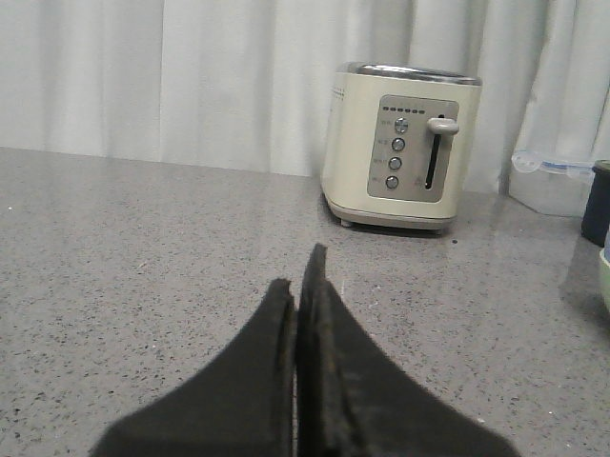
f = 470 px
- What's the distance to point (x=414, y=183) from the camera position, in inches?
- 19.9 inches.
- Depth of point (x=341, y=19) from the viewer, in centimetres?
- 70.8 centimetres.
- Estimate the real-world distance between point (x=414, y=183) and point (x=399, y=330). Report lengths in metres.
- 0.214 metres.
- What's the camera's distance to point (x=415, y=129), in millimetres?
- 488 millimetres.
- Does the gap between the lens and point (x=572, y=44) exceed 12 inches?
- Yep.
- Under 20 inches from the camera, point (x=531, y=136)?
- Nope.
